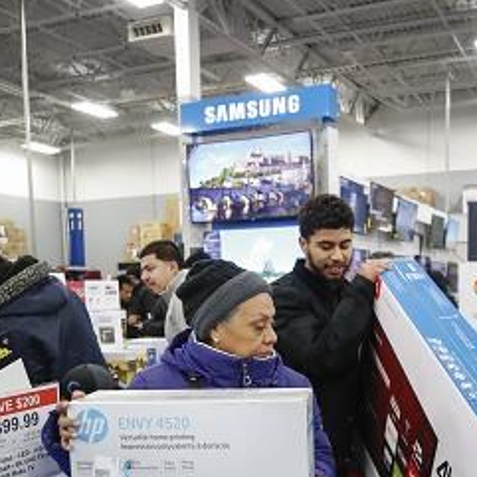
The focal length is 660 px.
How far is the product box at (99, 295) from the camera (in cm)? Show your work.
Edges: (83, 295), (119, 295)
Actual size: about 30.7 cm
Size in the image = 119 - 83 = 36 px
Depth = focal length * actual size / size in the image = 660 * 30.7 / 36 = 562.8 cm
